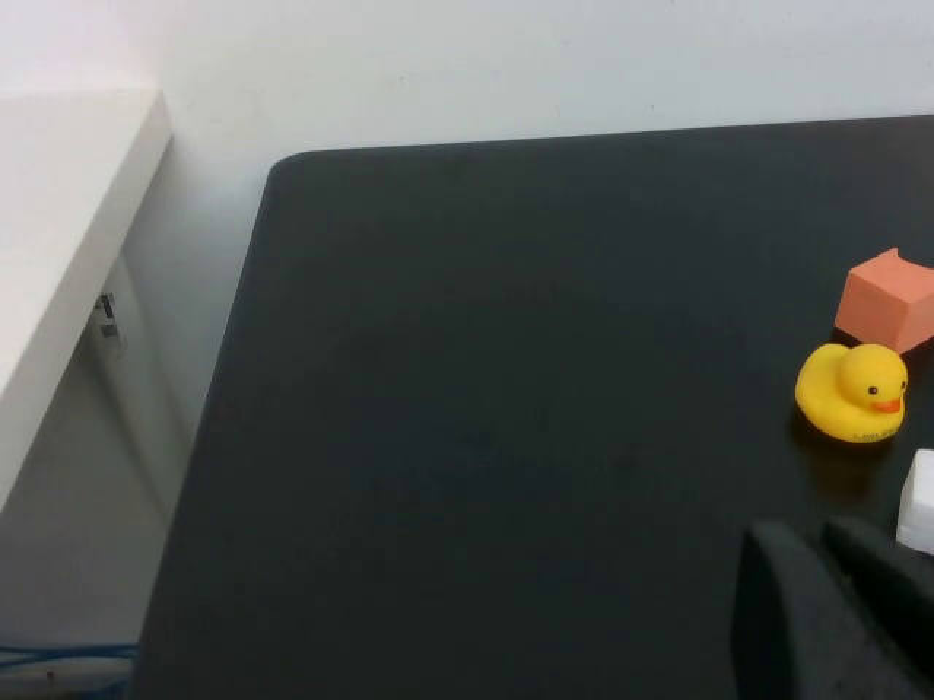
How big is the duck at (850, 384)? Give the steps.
True size ≈ 4.6 cm
Edge pixels: (849, 442), (852, 347)
Size in the image = √((852 − 849)² + (442 − 347)²) = 95 px
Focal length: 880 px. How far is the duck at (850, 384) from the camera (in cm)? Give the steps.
Distance from the camera = focal length × true size ÷ size in the image = 880 × 4.6 ÷ 95 = 42.6 cm
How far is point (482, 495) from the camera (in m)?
0.403
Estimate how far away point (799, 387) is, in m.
0.439
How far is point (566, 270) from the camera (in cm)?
53.8
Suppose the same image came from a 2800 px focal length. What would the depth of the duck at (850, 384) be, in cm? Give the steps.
Distance from the camera = focal length × true size ÷ size in the image = 2800 × 4.6 ÷ 95 = 135.6 cm
